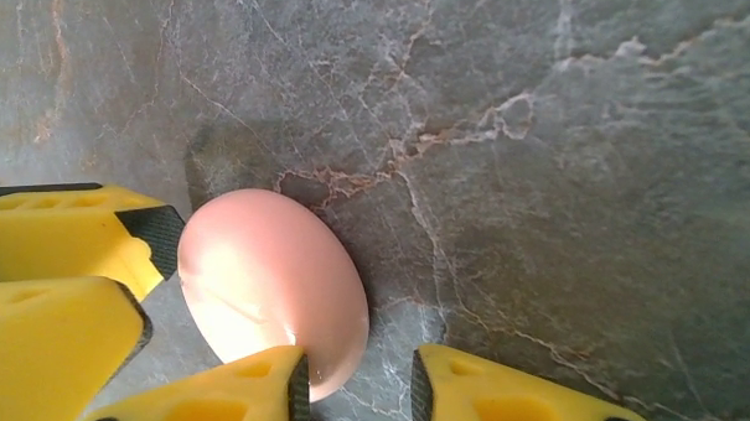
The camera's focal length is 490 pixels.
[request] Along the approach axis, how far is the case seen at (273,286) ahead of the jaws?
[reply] That'd be 0.8 centimetres.
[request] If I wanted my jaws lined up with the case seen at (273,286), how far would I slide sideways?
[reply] Roughly 1.7 centimetres left for the case seen at (273,286).
